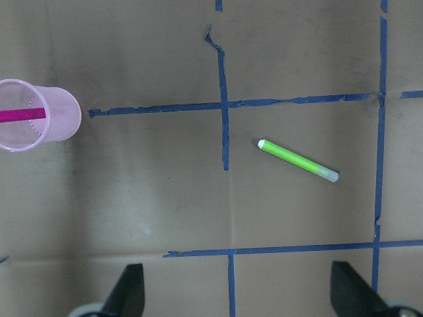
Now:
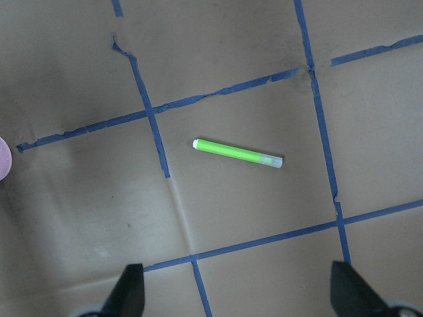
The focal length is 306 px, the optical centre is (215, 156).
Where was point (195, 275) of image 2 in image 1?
[228, 268]
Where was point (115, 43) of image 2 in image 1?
[208, 35]
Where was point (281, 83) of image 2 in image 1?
[352, 104]
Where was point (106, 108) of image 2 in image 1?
[184, 93]
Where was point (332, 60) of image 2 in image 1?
[402, 93]
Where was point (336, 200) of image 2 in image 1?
[377, 223]
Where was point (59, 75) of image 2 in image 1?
[148, 53]
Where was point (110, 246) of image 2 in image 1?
[154, 224]
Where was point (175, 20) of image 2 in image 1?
[269, 26]
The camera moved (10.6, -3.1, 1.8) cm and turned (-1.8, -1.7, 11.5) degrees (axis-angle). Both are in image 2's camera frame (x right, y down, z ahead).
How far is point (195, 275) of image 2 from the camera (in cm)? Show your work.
Match in image 1: (228, 268)
Lens distortion: small
With the camera's turn undone = (228, 268) rotated by (1.8, 1.7, -11.5) degrees = (258, 252)
Parallax in x = 258 - 195 = 63 px
Pixels from centre = 258 - 215 = 43 px
Depth = (focal length · move right - pixels from centre · move ahead) / parallax = (306 · 10.6 - 43 · 1.8) / 63 = (3243.6 - 77.4) / 63 = 3166.2 / 63 = 50.3 cm
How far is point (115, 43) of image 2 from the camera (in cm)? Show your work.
Match in image 1: (208, 35)
Lens distortion: small
With the camera's turn undone = (208, 35) rotated by (1.8, 1.7, -11.5) degrees = (192, 27)
Parallax in x = 192 - 115 = 77 px
Pixels from centre = 192 - 215 = -23 px
Depth = (focal length · move right - pixels from centre · move ahead) / parallax = (306 · 10.6 - (-23) · 1.8) / 77 = (3243.6 - (-41.4)) / 77 = 3285 / 77 = 42.7 cm
